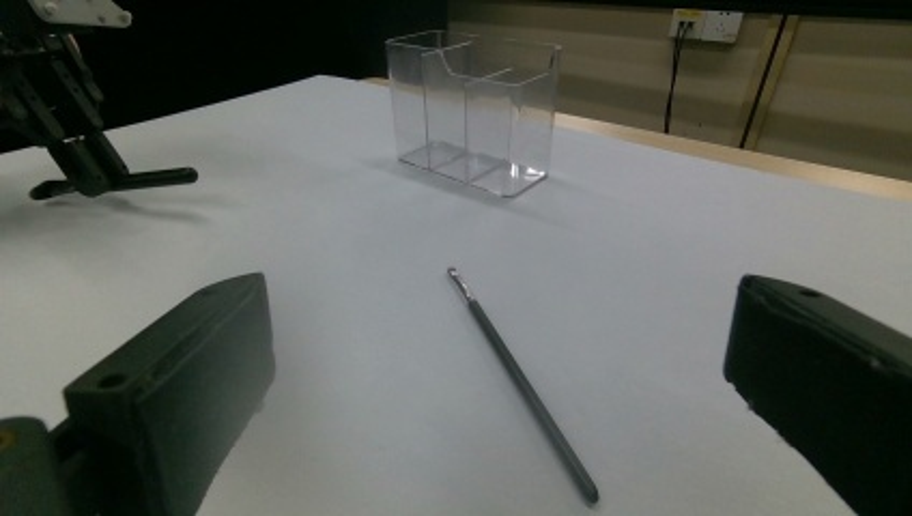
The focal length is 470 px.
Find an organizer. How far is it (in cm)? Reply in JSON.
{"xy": [474, 82], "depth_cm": 32.2}
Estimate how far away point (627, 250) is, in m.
0.292
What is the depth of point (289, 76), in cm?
100.8
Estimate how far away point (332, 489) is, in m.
0.170
